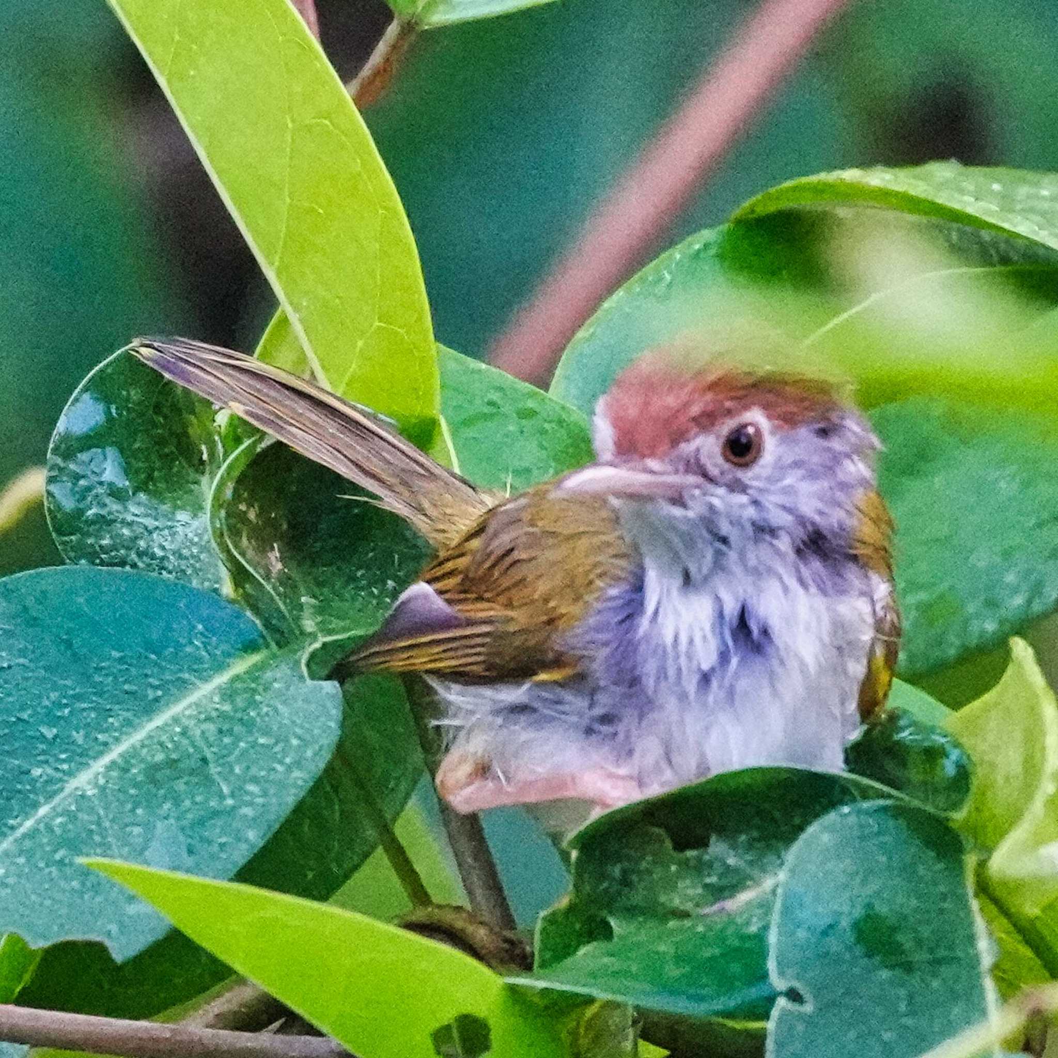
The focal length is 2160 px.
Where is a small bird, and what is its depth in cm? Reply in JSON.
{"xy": [622, 582], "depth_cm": 21.1}
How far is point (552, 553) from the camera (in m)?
0.216
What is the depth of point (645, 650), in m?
0.204
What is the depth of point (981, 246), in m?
0.228
